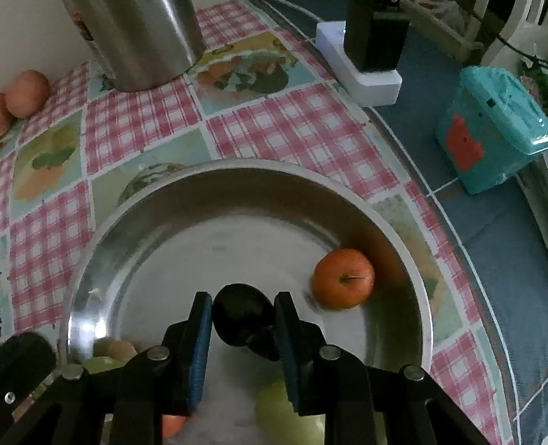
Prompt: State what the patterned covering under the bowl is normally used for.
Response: Covering and protecting a table

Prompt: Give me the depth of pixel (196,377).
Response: 0.071 m.

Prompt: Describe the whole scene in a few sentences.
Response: A round metal bowl holding a few pieces of produce sits on a checked, patterned tablecloth. A black gripper reaches into the bowl and is closed around a small dark object. Around the bowl are a metal container, a white and black object, and a teal container off to the right.

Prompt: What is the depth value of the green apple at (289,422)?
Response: Roughly 0.120 m.

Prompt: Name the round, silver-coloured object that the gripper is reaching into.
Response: A metal bowl

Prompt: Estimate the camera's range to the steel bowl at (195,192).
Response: 0.185 m or so.

